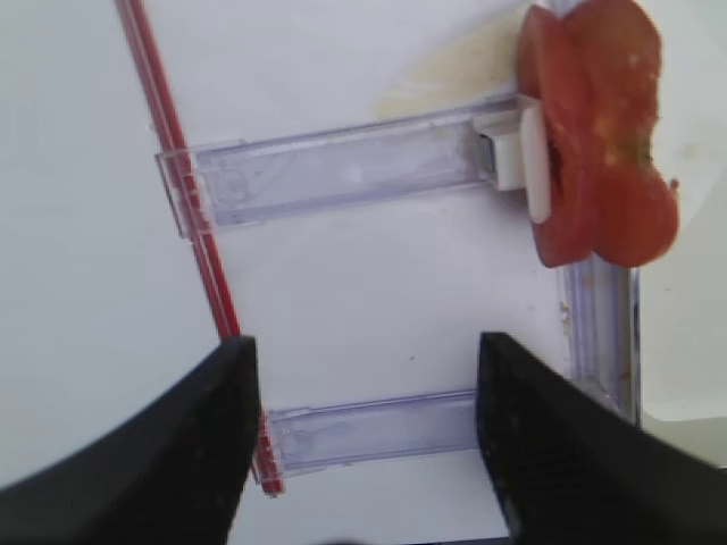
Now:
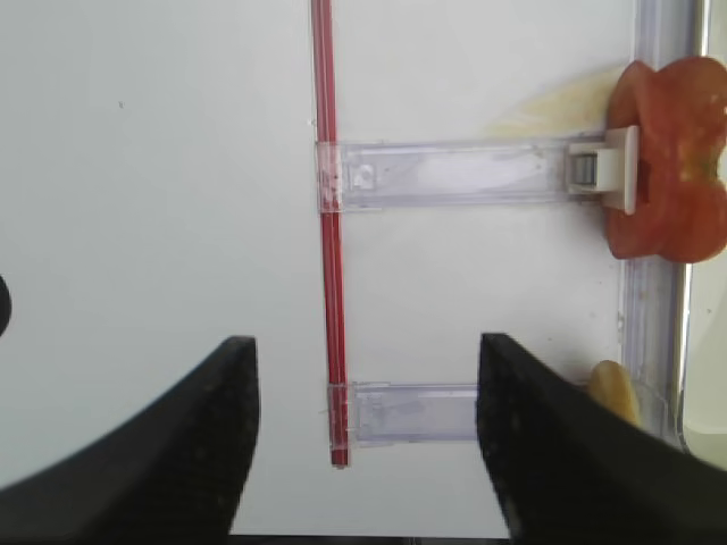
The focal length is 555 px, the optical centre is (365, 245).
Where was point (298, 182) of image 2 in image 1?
[152, 203]
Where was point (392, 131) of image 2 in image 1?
[253, 126]
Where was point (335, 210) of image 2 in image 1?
[205, 231]
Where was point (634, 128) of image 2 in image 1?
[534, 105]
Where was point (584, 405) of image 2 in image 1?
on the gripper
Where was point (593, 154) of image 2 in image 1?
[490, 140]
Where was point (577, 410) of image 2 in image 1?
on the gripper
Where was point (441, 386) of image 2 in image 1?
[368, 405]
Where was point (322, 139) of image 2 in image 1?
[165, 147]
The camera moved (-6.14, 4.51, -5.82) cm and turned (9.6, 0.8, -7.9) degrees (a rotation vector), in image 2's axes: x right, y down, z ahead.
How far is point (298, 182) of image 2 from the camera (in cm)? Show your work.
In image 1: (152, 203)
Lens distortion: small
Without the rotation = (152, 203) rotated by (-9.6, -0.8, 7.9) degrees = (145, 266)
Parallax in x = 145 - 298 = -153 px
Pixels from centre = 145 - 365 = -220 px
Depth = (focal length × move right - pixels from centre × move ahead) / parallax = (555 × (-6.14) - (-220) × (-5.82)) / (-153) = (-3407.7 - 1280.4) / (-153) = -4688.1 / (-153) = 30.6 cm
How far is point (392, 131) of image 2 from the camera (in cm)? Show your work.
In image 1: (253, 126)
Lens distortion: small
Without the rotation = (253, 126) rotated by (-9.6, -0.8, 7.9) degrees = (258, 206)
Parallax in x = 258 - 392 = -134 px
Pixels from centre = 258 - 365 = -107 px
Depth = (focal length × move right - pixels from centre × move ahead) / parallax = (555 × (-6.14) - (-107) × (-5.82)) / (-134) = (-3407.7 - 622.74) / (-134) = -4030.44 / (-134) = 30.1 cm
